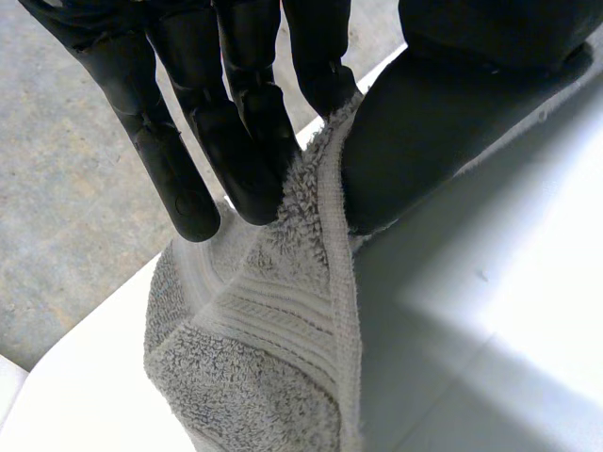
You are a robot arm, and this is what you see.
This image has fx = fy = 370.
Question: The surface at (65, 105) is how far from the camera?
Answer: About 0.521 m

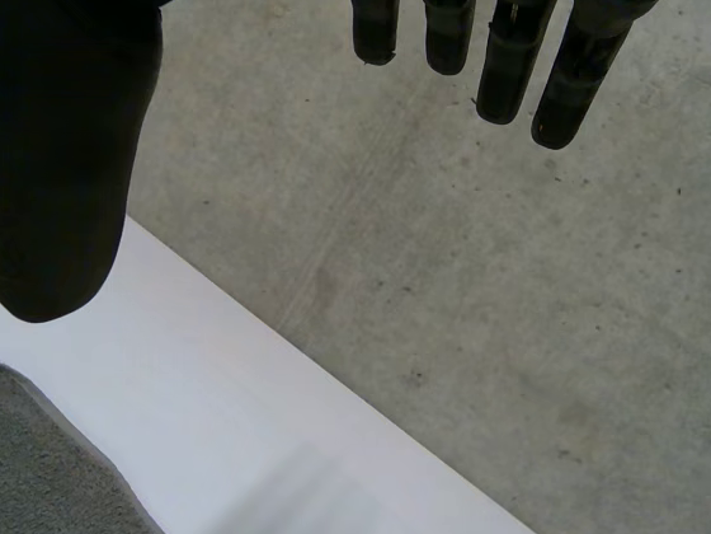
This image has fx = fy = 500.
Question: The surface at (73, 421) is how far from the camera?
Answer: About 0.462 m

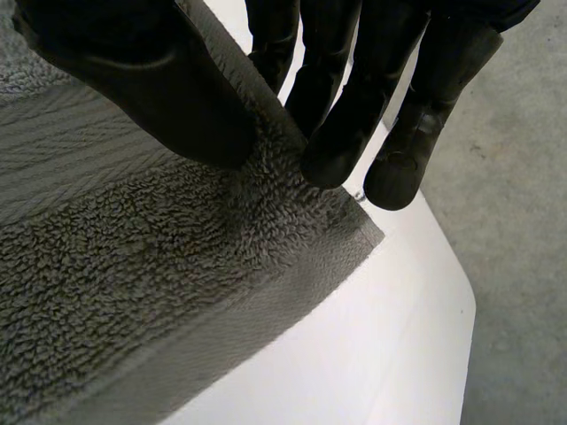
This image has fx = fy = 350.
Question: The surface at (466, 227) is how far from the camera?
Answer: About 0.589 m

